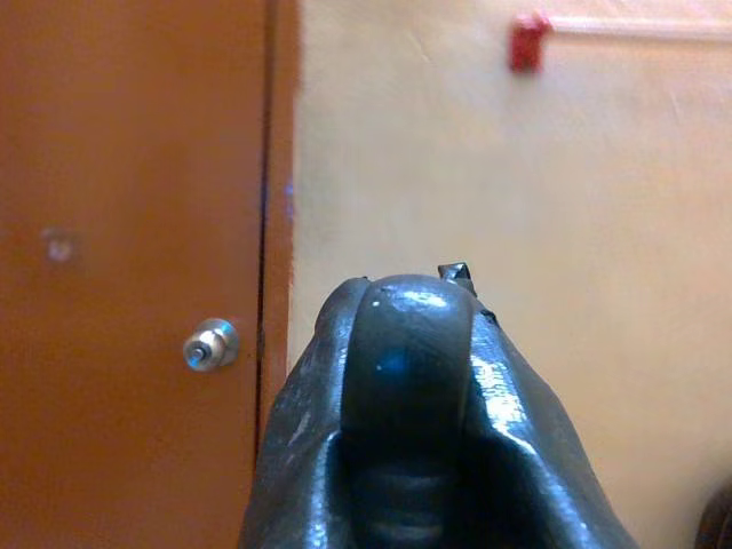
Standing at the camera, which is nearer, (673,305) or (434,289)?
(434,289)

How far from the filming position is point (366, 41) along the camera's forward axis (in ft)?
1.83

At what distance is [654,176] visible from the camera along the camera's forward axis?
54.1 centimetres

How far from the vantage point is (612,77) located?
0.54 metres

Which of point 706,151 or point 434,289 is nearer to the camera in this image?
point 434,289

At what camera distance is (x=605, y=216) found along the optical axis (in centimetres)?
54.6

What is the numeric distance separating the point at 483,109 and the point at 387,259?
21.3cm

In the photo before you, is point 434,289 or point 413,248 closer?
point 434,289

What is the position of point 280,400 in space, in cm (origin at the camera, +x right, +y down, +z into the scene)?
(-1.3, 2.0, 6.9)

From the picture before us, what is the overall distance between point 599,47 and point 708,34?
0.399 ft

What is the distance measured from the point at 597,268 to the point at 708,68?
0.26 meters

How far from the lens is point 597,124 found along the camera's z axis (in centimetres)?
54.2

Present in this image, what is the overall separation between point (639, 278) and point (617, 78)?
238mm

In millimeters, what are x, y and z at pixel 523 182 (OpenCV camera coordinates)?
(187, -102, 549)

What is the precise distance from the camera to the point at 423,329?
60mm

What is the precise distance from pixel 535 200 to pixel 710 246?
8.40 inches

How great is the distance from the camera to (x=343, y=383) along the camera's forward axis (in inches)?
2.41

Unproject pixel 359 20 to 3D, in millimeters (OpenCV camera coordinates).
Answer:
(-9, -300, 556)

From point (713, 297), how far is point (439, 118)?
39.1 cm

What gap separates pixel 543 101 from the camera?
0.54 m

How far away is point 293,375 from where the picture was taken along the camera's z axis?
0.07 m
